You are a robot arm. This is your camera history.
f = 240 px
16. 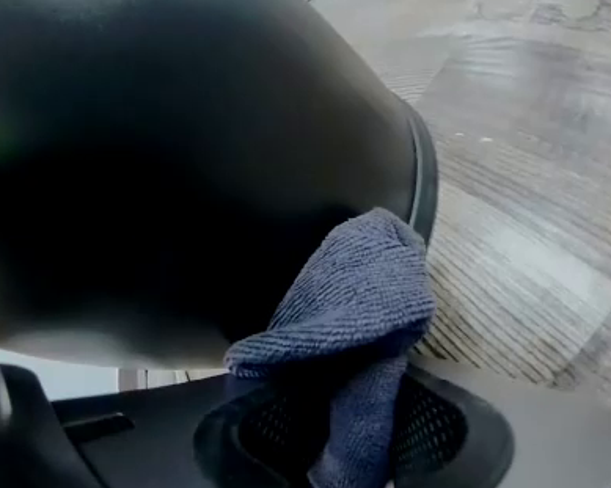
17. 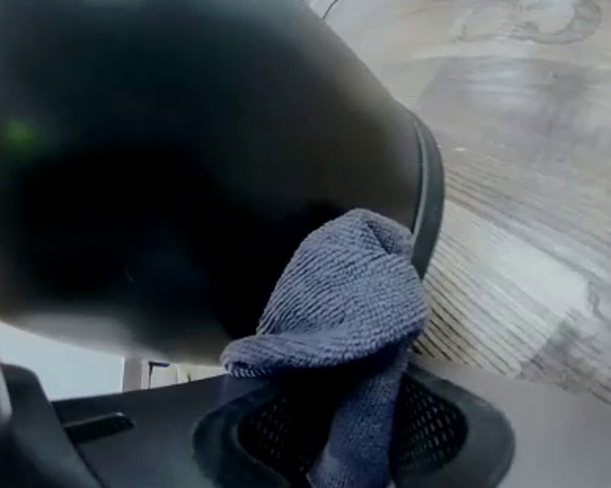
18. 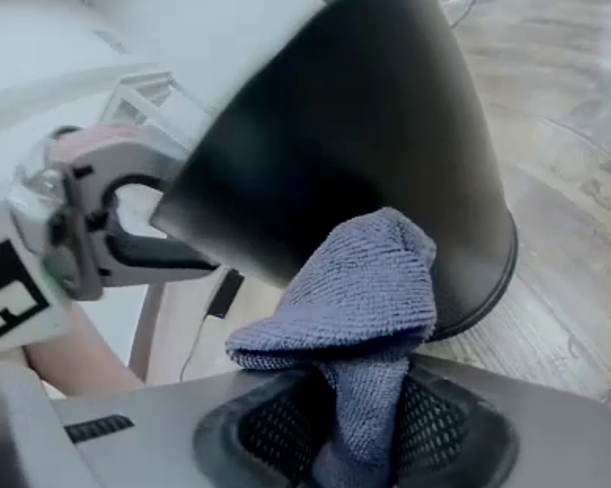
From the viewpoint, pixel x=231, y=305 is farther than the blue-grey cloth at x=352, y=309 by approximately 20.2 inches.
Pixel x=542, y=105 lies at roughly 8.0 inches from the camera.
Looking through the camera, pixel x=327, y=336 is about 2.8 inches away.
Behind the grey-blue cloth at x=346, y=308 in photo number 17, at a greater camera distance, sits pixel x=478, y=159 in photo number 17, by 0.8 inches.
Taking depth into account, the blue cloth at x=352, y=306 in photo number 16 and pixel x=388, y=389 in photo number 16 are 1.5 inches apart.
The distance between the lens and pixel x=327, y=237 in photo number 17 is 3.2 inches.
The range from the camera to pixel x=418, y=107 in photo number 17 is 5.4 inches.
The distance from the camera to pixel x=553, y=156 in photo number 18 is 7.0 inches.
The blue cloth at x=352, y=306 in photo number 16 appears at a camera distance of 2.8 inches.
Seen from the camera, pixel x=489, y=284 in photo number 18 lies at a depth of 6.8 inches.
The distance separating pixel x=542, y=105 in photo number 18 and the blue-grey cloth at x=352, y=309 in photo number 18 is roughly 16.3 inches.
